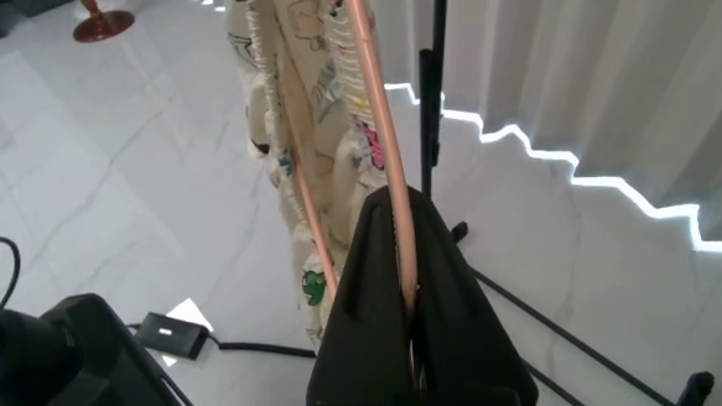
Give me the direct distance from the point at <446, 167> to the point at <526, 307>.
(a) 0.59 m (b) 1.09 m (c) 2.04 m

a

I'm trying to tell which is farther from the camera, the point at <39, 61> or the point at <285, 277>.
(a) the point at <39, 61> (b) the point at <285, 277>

a

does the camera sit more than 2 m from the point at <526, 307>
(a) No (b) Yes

a

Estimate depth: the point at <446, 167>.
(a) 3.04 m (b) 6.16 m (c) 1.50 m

c

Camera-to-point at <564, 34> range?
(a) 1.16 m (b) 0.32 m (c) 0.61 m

a

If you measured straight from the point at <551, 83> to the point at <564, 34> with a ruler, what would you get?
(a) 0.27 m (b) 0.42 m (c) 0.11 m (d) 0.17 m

d

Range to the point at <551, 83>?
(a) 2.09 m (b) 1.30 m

b

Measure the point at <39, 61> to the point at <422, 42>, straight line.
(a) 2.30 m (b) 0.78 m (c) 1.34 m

a

